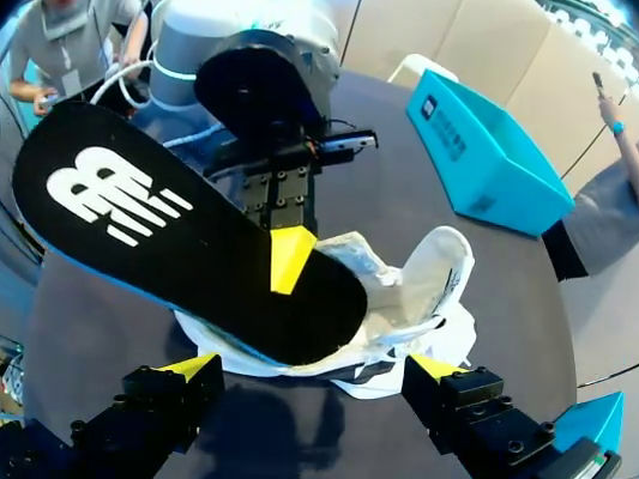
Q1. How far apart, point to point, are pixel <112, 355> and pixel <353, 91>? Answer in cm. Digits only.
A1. 72.1

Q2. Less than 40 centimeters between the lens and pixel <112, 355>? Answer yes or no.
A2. yes

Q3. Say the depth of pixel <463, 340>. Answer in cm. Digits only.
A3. 20.3

